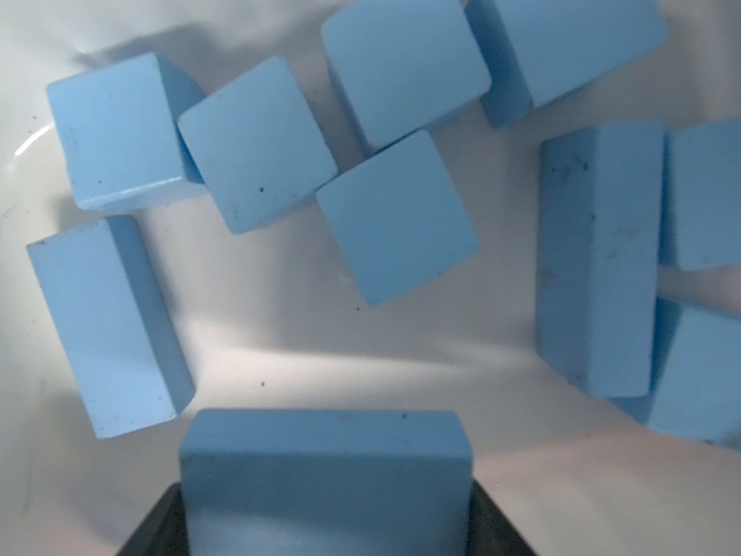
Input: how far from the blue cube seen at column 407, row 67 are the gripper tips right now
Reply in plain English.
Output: I estimate 9.4 cm.
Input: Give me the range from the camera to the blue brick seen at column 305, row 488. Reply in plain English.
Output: Approximately 8.3 cm.
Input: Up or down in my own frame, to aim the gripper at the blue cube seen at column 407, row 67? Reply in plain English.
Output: Move up.
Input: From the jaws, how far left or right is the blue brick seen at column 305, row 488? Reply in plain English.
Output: Estimate: 0.2 cm left.
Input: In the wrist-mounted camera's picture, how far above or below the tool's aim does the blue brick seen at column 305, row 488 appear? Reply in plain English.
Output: I'd say 1.2 cm up.
